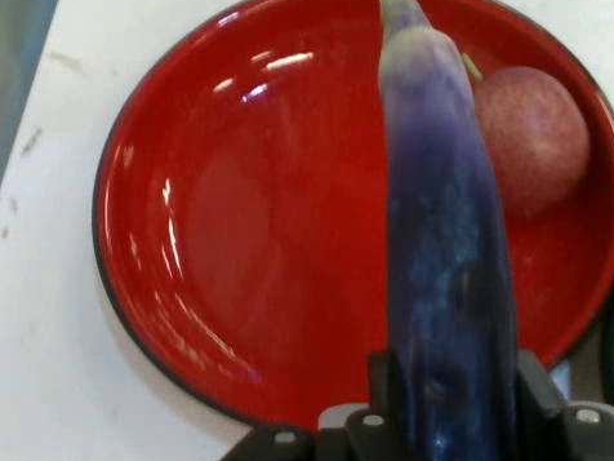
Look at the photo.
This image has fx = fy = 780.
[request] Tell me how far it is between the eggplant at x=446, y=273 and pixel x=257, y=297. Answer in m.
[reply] approx. 0.220 meters
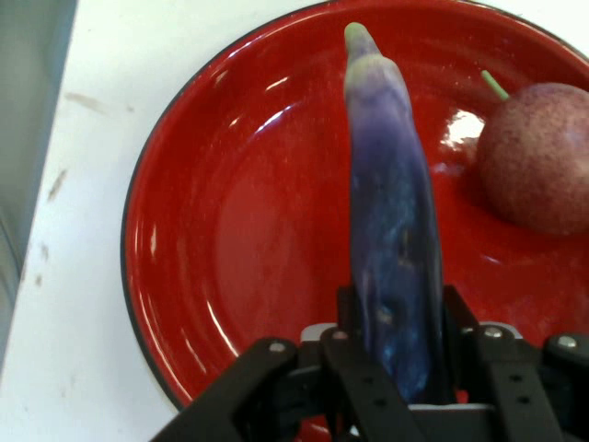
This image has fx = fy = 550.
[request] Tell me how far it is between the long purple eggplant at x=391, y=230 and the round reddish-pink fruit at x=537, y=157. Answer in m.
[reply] approx. 0.103 meters
